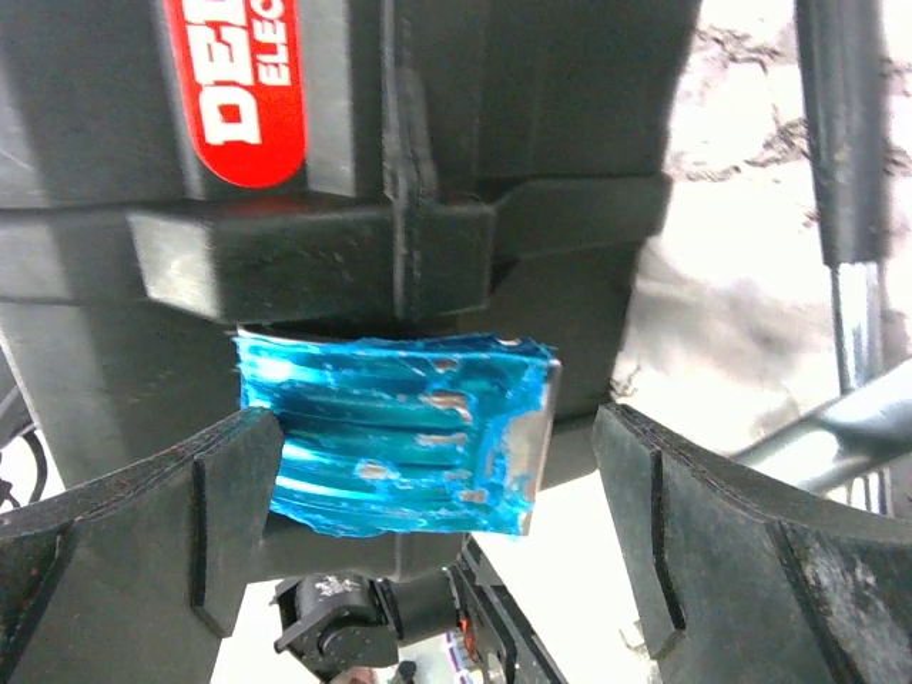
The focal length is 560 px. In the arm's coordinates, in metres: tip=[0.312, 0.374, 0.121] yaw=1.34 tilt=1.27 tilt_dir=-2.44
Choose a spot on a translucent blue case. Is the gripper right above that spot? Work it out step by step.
Translucent blue case: at (392, 449)
Spot straight below the gripper: (437, 418)
Gap right in the image ≈ -0.001 m
Gap up in the image ≈ -0.006 m
Image right, in the arm's axes = (cos(yaw), sin(yaw)) = (cos(1.34), sin(1.34)) = (0.229, 0.973)
Image up, in the arm's axes = (-sin(yaw), cos(yaw)) = (-0.973, 0.229)
Move = gap right × image right + gap up × image up = -0.001 × (0.229, 0.973) + (-0.006) × (-0.973, 0.229) = (0.006, -0.002) m
New position = tip + move = (0.312, 0.374) + (0.006, -0.002) = (0.318, 0.372) m
Distance to move = √(0.006² + (-0.002)²) = 0.006 m
Lined up (within 0.02 m)? 0.006 < 0.02, so yes
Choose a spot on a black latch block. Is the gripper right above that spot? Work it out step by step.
Black latch block: at (429, 250)
Spot straight below the gripper: (437, 418)
Gap right in the image ≈ 0.007 m
Gap up in the image ≈ 0.046 m
Image right, in the arm's axes = (cos(yaw), sin(yaw)) = (cos(1.34), sin(1.34)) = (0.229, 0.973)
Image up, in the arm's axes = (-sin(yaw), cos(yaw)) = (-0.973, 0.229)
Move = gap right × image right + gap up × image up = 0.007 × (0.229, 0.973) + 0.046 × (-0.973, 0.229) = (-0.043, 0.017) m
New position = tip + move = (0.312, 0.374) + (-0.043, 0.017) = (0.269, 0.391) m
Distance to move = √((-0.043)² + 0.017²) = 0.046 m
Lined up (within 0.02 m)? 0.046 ≥ 0.02, so no
